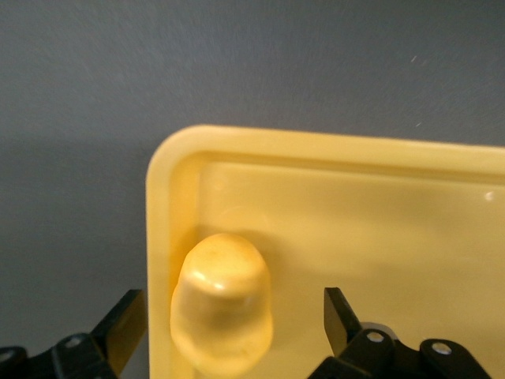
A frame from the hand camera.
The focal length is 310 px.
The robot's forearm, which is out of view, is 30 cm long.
Measure the gap from the fingertips to the spot at [223, 303].
Answer: around 0.3 inches
Are the gripper fingertips closer than 2 inches to the tray at [355, 214]? (Y/N)
Answer: N
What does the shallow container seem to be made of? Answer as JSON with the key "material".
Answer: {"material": "plastic"}
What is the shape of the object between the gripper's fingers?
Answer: It is a rounded, oblong lump.
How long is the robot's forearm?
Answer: 30 cm long
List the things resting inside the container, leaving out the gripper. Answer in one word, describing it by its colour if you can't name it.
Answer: Yellow
